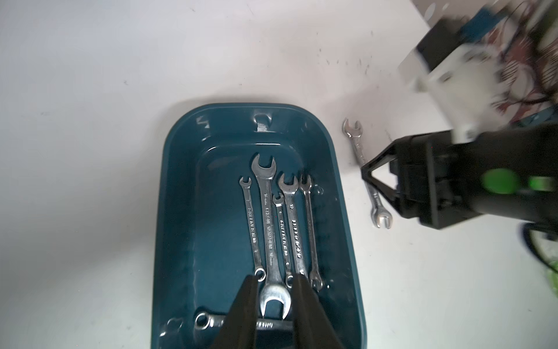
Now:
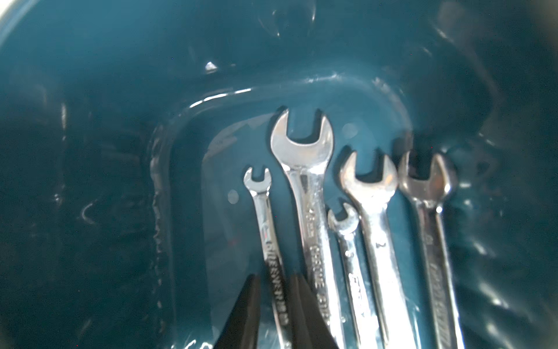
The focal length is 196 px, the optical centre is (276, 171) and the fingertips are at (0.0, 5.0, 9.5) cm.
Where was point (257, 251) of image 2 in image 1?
[243, 211]
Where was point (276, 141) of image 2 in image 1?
[254, 166]
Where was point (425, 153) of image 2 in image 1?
[306, 174]
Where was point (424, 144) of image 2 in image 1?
[306, 172]
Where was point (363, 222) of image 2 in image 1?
[285, 200]
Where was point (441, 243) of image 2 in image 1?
[309, 205]
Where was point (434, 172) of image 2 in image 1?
[308, 181]
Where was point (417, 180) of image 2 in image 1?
[303, 184]
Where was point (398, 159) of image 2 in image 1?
[299, 177]
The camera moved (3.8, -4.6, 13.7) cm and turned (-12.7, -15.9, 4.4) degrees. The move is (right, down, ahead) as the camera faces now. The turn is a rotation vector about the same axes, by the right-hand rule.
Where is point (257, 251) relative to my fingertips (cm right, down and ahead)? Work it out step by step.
Match in image 1: (243, 211)
Lens distortion: small
Without the rotation = (243, 211) rotated by (12.7, 15.9, -4.4) degrees = (299, 167)
Shift in y = 167 - 251 = -84 px
Pixels from centre = 167 - 171 = -4 px
Depth = (focal length · move down - pixels from centre · move ahead) / shift = (196 · (-4.6) - (-4) · 13.7) / (-84) = (-901.6 - (-54.8)) / (-84) = -846.8 / (-84) = 10.1 cm
Right of the camera ≈ -1.0 cm
Down from the camera ≈ 3.9 cm
Offset = (right, down, depth) - fingertips = (-1.0, 3.9, 10.1) - (0.0, 5.0, 9.5) = (-1.0, -1.1, 0.6) cm
Between the fingers? maybe
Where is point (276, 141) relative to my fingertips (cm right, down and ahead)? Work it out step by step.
Match in image 1: (254, 166)
Lens distortion: small
Without the rotation = (254, 166) rotated by (12.7, 15.9, -4.4) degrees = (307, 121)
Shift in x = 307 - 276 = 31 px
Pixels from centre = 307 - 276 = 31 px
Depth = (focal length · move right - pixels from centre · move ahead) / shift = (196 · 3.8 - 31 · 13.7) / 31 = (744.8 - 424.7) / 31 = 320.1 / 31 = 10.3 cm
Right of the camera = (x - centre x) · depth / focal length = (276 - 276) · 10.3 / 196 = 0.0 cm
Down from the camera = (y - centre y) · depth / focal length = (141 - 171) · 10.3 / 196 = -1.6 cm
Offset = (right, down, depth) - fingertips = (0.0, -1.6, 10.3) - (0.0, 5.0, 9.5) = (0.0, -6.6, 0.8) cm
Between the fingers? no
